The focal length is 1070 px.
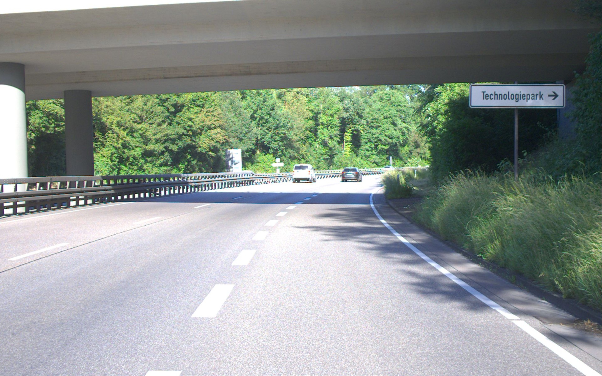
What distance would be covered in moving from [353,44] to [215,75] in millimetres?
10333

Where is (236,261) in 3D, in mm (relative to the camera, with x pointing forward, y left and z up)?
(17625, 1017, -1260)

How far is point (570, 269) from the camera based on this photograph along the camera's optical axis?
1271 cm

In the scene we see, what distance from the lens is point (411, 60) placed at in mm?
42571

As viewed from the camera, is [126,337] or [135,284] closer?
[126,337]

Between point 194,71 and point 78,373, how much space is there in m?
36.5

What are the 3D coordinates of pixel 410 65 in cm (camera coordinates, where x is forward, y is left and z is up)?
(4258, -441, 469)

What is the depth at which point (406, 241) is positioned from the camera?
22498 mm

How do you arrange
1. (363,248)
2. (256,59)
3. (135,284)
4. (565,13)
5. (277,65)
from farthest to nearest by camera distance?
(277,65) > (256,59) > (565,13) > (363,248) > (135,284)

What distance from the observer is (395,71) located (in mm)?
43492

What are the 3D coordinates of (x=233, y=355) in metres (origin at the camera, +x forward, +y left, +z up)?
(8.95, 0.54, -1.42)

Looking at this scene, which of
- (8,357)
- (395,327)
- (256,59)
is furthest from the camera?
(256,59)

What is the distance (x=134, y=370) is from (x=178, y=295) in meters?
4.80

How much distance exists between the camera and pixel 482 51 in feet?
121

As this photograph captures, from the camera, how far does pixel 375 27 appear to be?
109 feet

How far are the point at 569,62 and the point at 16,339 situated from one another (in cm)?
3559

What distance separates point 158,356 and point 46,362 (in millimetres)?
897

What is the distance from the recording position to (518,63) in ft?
139

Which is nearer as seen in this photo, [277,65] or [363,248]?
[363,248]

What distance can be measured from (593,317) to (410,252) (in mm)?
8737

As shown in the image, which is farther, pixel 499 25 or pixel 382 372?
pixel 499 25

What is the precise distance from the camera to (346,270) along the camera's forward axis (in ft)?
53.1

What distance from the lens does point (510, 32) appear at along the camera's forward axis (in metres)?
33.2
